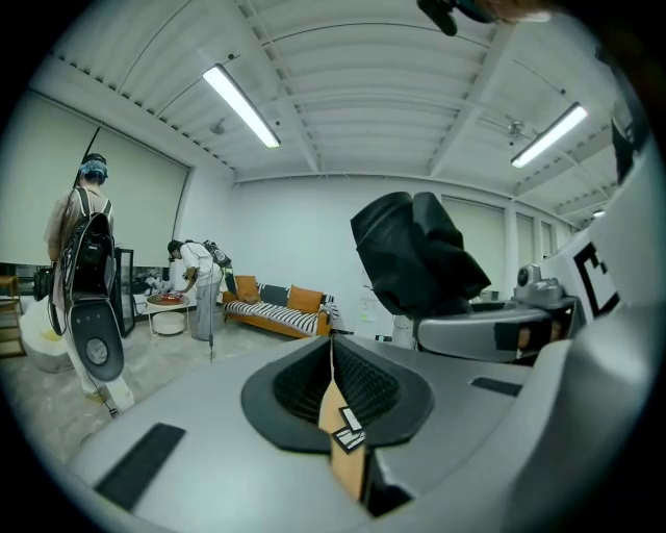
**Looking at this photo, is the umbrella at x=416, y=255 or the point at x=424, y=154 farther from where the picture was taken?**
point at x=424, y=154

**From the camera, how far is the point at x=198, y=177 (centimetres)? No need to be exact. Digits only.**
205

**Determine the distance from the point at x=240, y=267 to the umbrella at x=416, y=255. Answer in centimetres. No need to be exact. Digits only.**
329

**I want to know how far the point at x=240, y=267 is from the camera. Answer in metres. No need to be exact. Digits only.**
2.85

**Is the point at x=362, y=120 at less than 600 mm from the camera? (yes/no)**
no

